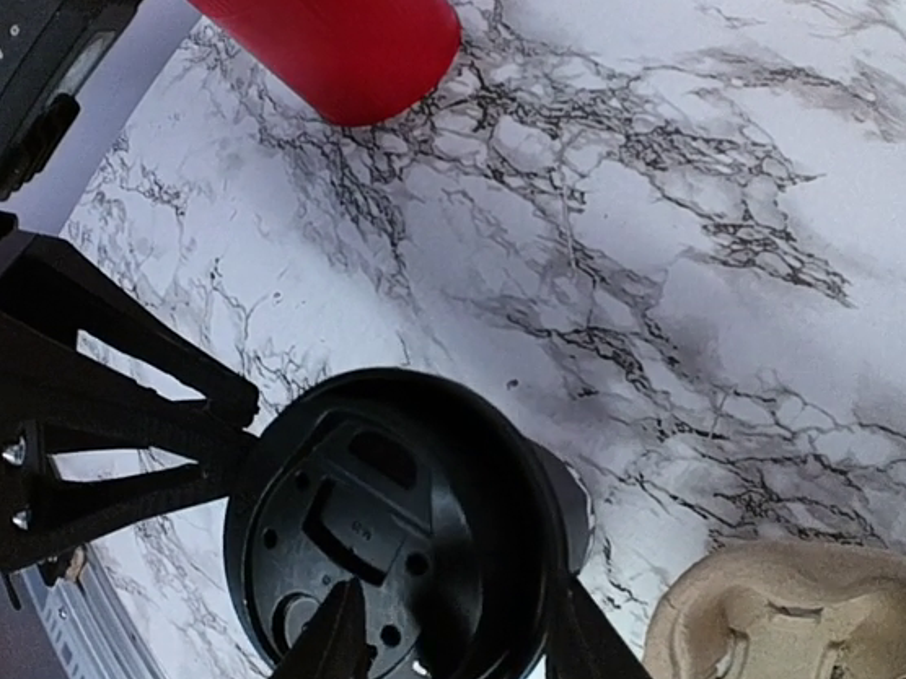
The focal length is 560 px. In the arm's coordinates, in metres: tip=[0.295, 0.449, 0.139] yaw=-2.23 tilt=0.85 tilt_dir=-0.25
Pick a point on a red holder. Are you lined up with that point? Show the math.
Red holder: pixel (344, 15)
Spot straight below the gripper: (455, 605)
Error right in the picture ≈ -0.073 m
Error up in the picture ≈ 0.227 m
Picture right, in the arm's axes = (cos(yaw), sin(yaw)) = (cos(-2.23), sin(-2.23)) = (-0.612, -0.790)
Picture up, in the arm's axes = (-sin(yaw), cos(yaw)) = (0.790, -0.612)
Move = error right × picture right + error up × picture up = -0.073 × (-0.612, -0.790) + 0.227 × (0.790, -0.612) = (0.224, -0.081) m
Goal = tip + move = (0.295, 0.449) + (0.224, -0.081) = (0.519, 0.368) m
Length of the move = √(0.224² + (-0.081)²) = 0.238 m
Lined up (within 0.02 m)? 0.238 ≥ 0.02, so no
